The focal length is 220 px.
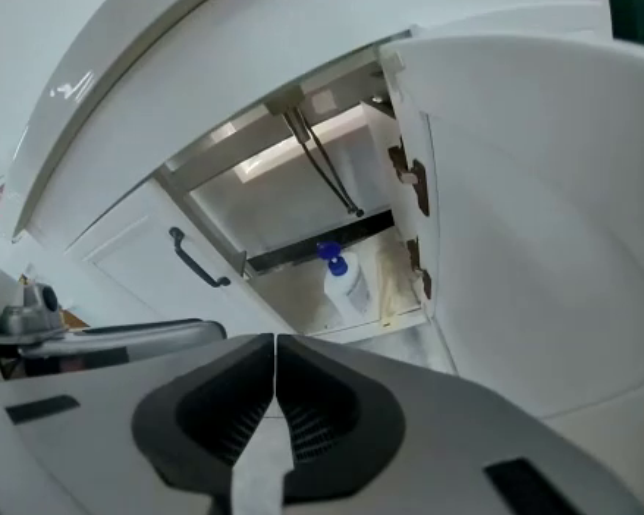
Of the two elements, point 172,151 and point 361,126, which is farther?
point 361,126

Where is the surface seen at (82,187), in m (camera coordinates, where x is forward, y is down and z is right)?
(0.166, -0.076, -0.288)

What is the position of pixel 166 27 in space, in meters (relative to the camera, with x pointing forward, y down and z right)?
(0.084, -0.168, -0.107)

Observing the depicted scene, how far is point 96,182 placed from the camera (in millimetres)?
167

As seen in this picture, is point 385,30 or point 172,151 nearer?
point 385,30

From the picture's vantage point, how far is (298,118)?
38.2 centimetres

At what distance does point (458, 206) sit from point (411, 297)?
333mm

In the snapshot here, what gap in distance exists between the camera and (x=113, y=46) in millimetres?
72

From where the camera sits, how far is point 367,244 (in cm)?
58.5

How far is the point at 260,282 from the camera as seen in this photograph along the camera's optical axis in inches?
25.49

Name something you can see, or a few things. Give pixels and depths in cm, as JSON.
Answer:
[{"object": "bottle", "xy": [344, 283], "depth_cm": 38.1}]

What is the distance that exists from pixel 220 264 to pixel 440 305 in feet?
1.06

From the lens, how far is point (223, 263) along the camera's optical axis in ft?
0.98

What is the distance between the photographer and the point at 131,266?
0.910 ft

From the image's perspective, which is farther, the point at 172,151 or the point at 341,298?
the point at 341,298

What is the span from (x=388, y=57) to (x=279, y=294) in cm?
55.5

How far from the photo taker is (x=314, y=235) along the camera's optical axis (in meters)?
0.85

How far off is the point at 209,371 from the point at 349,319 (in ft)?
1.43
